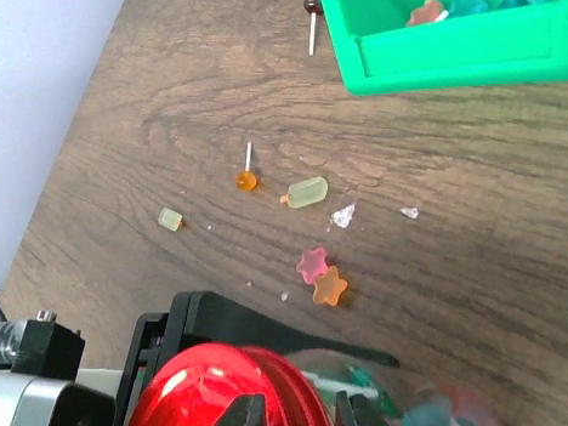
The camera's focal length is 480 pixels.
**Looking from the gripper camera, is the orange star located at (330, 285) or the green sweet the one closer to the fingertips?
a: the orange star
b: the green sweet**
a: the orange star

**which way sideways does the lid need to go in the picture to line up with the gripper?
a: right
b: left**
a: right

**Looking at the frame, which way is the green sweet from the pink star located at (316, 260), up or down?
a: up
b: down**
a: up

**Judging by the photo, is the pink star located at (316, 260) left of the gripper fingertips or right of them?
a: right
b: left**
a: right

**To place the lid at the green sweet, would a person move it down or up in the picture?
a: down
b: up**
b: up

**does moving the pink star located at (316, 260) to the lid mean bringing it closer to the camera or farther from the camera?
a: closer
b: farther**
a: closer

